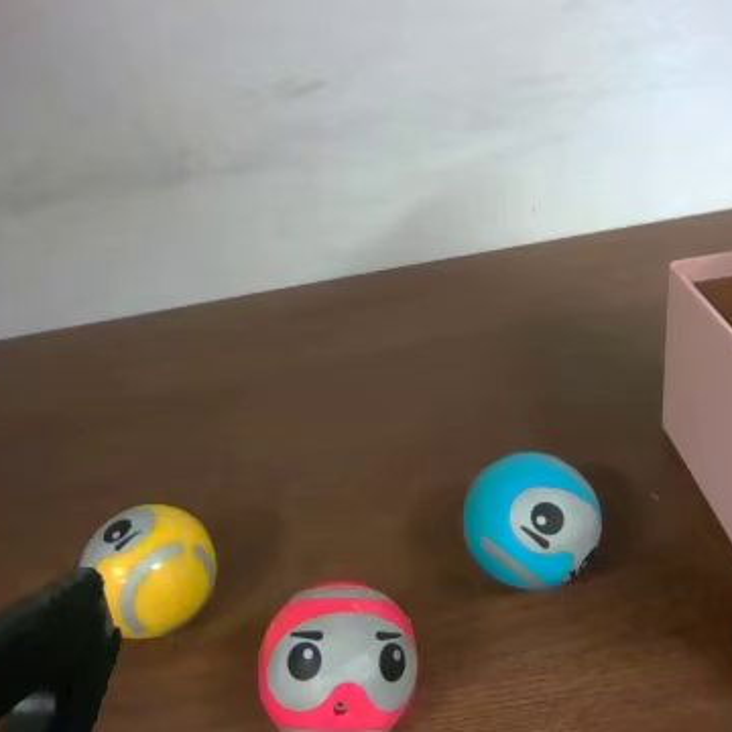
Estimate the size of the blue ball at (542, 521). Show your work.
Physical size ≈ 5.6 cm
Opposite edges: (464, 521), (600, 521)
Size in pixels = 600 − 464 = 136 px
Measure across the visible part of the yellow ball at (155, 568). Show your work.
Physical size ≈ 5.4 cm
Opposite edges: (122, 513), (186, 620)
Size in pixels = √((186 − 122)² + (620 − 513)²) = 125 px
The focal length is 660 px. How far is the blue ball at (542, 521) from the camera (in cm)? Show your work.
Depth = focal length × physical size ÷ size in pixels = 660 × 5.6 ÷ 136 = 27.2 cm
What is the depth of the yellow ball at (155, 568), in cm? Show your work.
Depth = focal length × physical size ÷ size in pixels = 660 × 5.4 ÷ 125 = 28.5 cm
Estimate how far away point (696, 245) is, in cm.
56.4
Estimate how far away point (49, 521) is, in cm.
38.7
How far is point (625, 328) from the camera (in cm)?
46.9
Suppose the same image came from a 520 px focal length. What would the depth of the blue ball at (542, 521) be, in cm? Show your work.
Depth = focal length × physical size ÷ size in pixels = 520 × 5.6 ÷ 136 = 21.4 cm
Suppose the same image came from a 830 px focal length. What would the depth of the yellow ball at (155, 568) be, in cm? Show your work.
Depth = focal length × physical size ÷ size in pixels = 830 × 5.4 ÷ 125 = 35.9 cm
